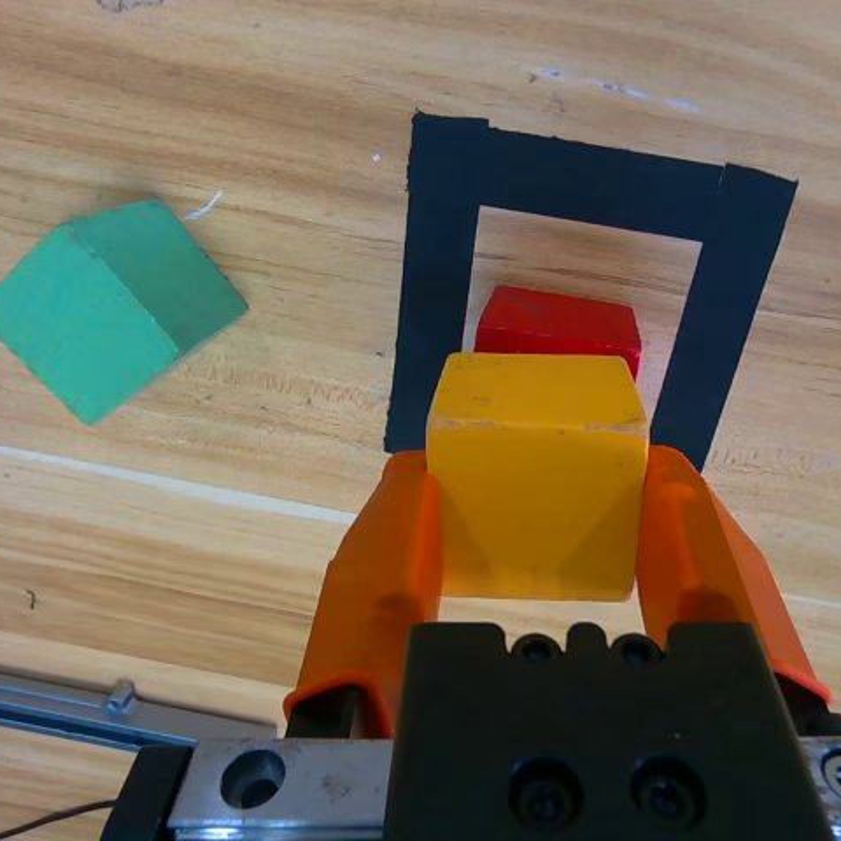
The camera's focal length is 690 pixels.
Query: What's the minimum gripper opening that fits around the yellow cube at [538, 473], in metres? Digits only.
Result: 0.04
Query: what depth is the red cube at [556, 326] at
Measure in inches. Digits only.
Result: 7
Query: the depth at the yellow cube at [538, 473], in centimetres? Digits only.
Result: 13
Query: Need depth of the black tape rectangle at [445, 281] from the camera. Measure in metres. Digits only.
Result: 0.20
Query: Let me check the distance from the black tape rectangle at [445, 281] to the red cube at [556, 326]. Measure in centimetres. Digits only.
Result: 4
